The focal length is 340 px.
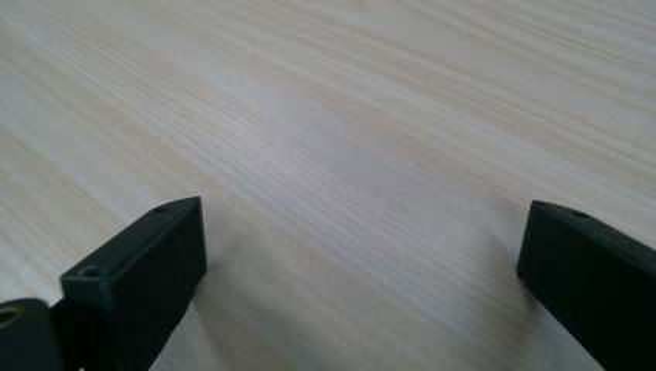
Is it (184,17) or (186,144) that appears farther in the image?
(184,17)

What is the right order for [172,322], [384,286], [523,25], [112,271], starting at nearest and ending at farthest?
1. [112,271]
2. [172,322]
3. [384,286]
4. [523,25]

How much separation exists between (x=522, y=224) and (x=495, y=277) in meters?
0.021

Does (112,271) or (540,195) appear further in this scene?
(540,195)

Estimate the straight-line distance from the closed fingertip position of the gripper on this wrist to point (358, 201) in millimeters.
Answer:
2

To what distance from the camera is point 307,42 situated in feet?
0.478

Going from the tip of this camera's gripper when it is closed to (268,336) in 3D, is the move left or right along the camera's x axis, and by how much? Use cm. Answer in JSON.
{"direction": "left", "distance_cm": 2.6}

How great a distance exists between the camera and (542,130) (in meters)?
0.124

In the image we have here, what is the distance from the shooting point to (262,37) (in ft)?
0.483

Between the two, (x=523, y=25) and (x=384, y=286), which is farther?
(x=523, y=25)

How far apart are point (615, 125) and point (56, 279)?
0.198m

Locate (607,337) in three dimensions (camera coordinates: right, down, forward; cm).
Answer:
(5.2, 2.8, 6.2)

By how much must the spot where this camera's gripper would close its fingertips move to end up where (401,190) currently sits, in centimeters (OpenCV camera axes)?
(1.6, -0.5, 0.2)

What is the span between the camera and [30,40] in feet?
0.487

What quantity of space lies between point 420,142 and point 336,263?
0.054m

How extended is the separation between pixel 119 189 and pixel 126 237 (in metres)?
0.065

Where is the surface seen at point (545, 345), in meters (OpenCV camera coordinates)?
(0.061, 0.045, 0.093)

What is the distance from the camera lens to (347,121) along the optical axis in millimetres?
127

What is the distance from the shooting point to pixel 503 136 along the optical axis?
0.124m

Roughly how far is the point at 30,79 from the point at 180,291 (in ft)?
0.433

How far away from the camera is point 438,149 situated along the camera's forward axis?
0.399 ft

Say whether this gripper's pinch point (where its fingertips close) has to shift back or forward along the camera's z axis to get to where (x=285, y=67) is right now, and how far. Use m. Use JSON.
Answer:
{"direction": "forward", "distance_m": 0.027}

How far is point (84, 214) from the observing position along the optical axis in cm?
11.1

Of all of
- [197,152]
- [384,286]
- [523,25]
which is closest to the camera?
[384,286]

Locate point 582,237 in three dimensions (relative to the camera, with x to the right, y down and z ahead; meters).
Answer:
(0.051, 0.010, 0.067)

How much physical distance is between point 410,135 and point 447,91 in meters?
0.027

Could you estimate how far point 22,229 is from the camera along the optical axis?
0.357 feet
